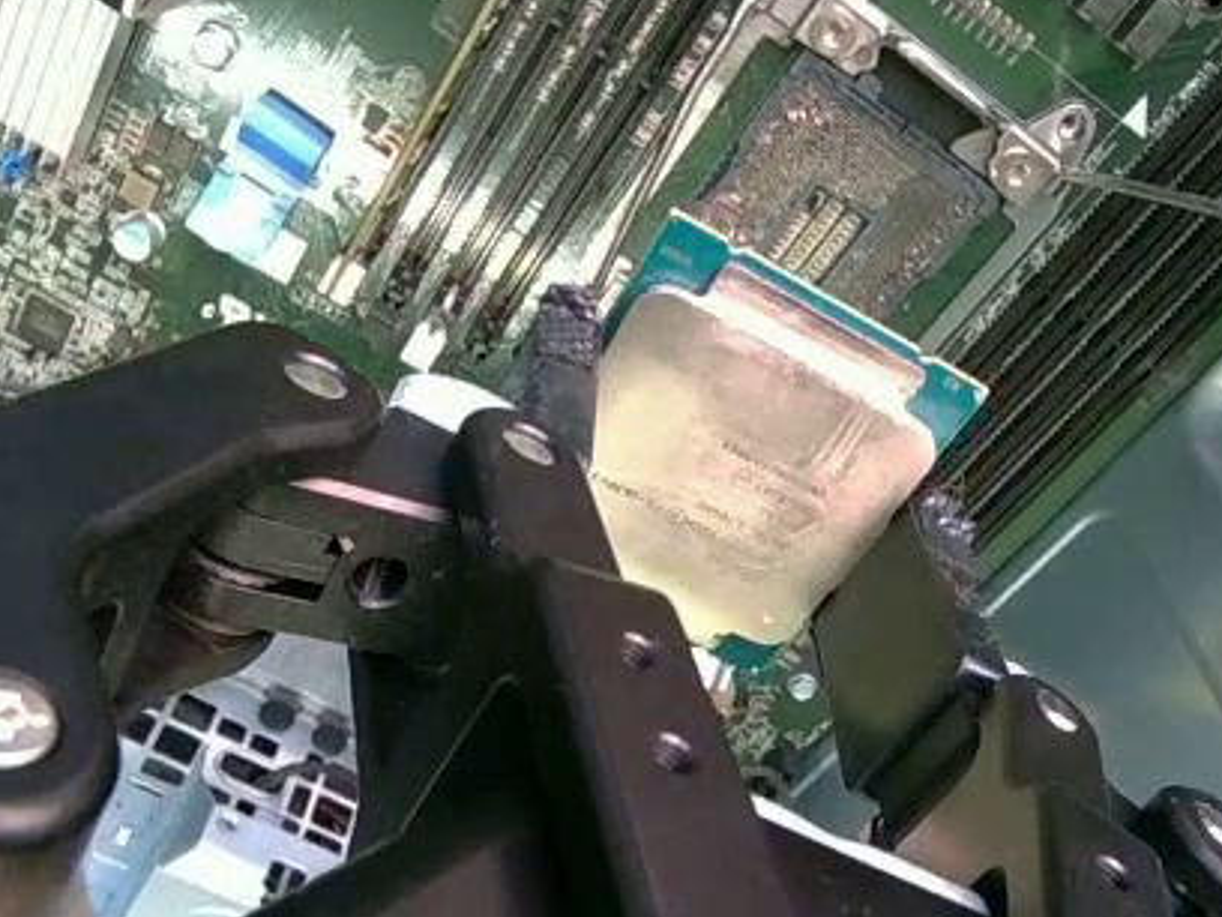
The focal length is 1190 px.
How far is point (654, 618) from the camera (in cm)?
9.1
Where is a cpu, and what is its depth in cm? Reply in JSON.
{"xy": [771, 454], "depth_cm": 14.5}
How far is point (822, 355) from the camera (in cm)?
14.0
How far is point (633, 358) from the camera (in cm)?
13.8
